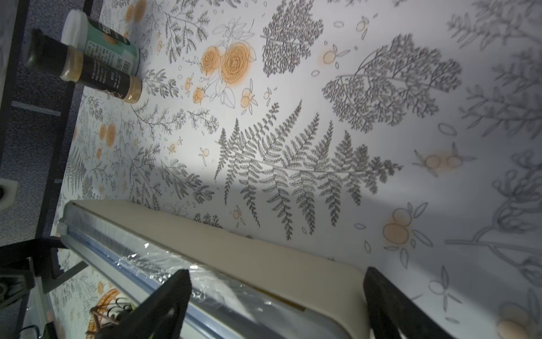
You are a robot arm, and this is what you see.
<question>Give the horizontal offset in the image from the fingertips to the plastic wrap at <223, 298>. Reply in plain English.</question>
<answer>Around 27 mm to the left.</answer>
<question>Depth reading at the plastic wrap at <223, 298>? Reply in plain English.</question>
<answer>That's 100 mm.</answer>
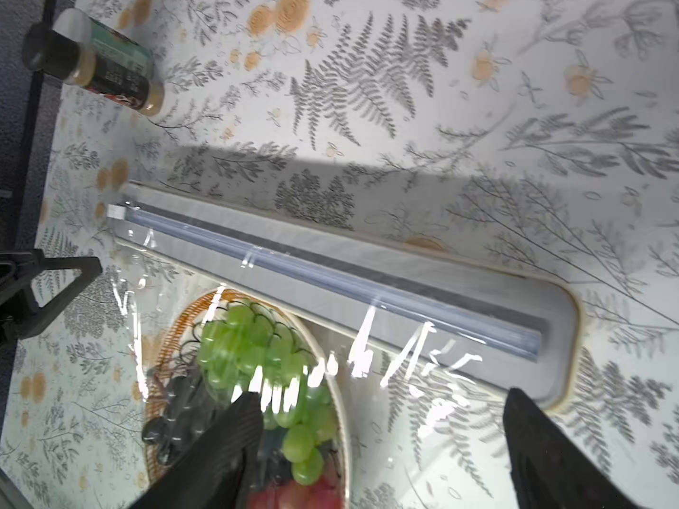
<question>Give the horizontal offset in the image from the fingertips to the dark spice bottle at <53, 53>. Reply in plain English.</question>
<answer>Around 294 mm to the left.</answer>
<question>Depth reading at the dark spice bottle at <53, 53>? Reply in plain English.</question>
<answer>That's 287 mm.</answer>
